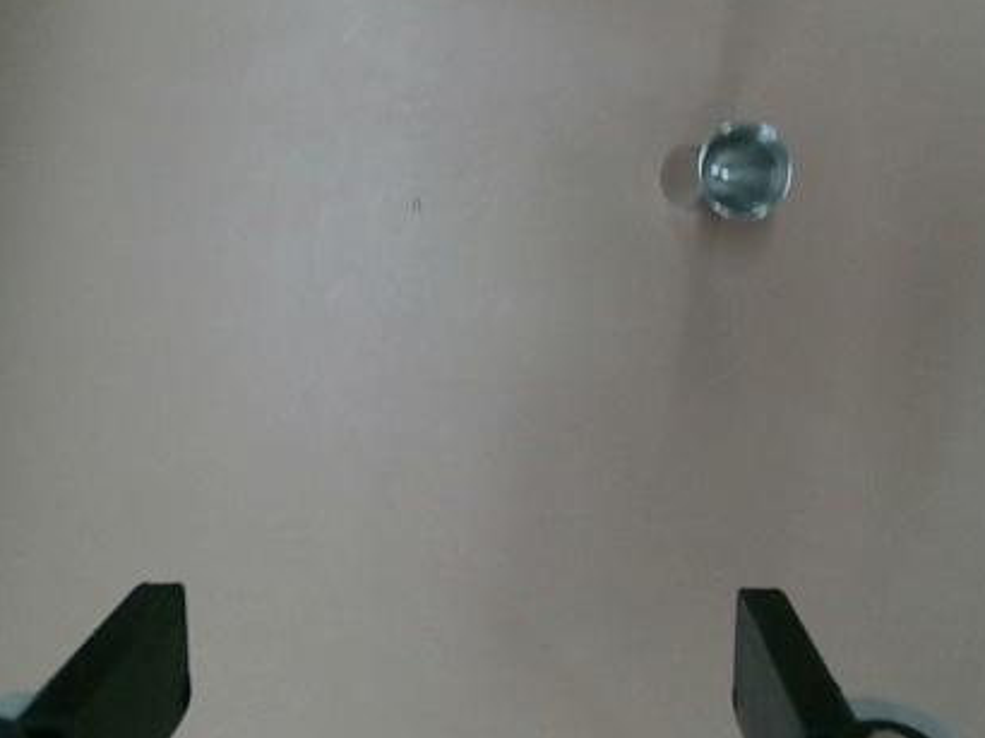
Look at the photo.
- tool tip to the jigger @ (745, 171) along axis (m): 0.414
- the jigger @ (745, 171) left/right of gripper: right
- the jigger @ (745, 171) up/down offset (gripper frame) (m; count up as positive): 0.074
